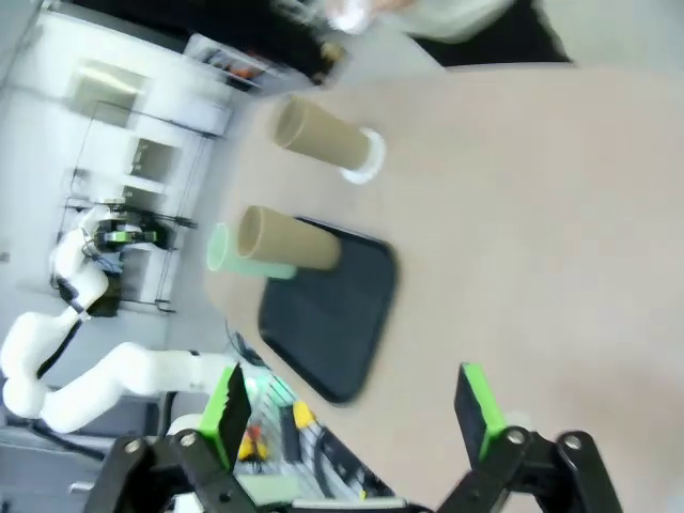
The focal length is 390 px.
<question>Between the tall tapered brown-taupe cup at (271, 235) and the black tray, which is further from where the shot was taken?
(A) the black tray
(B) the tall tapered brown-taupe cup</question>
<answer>A</answer>
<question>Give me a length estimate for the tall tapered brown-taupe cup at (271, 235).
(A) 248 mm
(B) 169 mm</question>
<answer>B</answer>
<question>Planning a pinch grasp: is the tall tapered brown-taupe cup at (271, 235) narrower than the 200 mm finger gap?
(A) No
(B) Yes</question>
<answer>B</answer>
